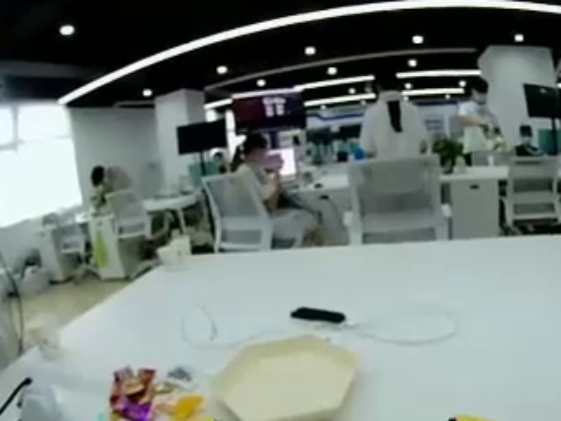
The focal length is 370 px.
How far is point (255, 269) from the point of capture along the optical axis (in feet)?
3.563

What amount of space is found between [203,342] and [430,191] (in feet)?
4.599

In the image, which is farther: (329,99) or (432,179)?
(329,99)

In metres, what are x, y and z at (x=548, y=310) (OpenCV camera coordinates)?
(0.493, 0.178, 0.529)

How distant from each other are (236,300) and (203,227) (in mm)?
3801

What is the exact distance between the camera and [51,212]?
464.1 cm

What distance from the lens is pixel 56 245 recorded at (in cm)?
416.3

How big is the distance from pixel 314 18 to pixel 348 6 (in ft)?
1.370

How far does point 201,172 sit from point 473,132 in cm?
311.2

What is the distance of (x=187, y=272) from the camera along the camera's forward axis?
1158 millimetres

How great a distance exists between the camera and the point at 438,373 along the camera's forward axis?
448mm

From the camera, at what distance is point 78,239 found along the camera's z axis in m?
4.186

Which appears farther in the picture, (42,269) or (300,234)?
(42,269)

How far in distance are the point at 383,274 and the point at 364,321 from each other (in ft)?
0.827

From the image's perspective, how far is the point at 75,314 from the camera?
3066 millimetres

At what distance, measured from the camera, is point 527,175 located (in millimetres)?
2385

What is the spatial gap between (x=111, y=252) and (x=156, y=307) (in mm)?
3425

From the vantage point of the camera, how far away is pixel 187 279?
108.1cm

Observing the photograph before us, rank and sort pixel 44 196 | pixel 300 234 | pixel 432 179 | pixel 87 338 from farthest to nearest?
1. pixel 44 196
2. pixel 300 234
3. pixel 432 179
4. pixel 87 338

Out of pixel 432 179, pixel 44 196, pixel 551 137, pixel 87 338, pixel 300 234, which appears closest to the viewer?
pixel 87 338

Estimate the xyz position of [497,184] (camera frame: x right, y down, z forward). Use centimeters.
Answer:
(167.5, -24.2, 249.9)

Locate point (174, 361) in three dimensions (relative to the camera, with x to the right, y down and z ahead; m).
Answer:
(-0.201, 0.265, 0.607)

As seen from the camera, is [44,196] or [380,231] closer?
[380,231]
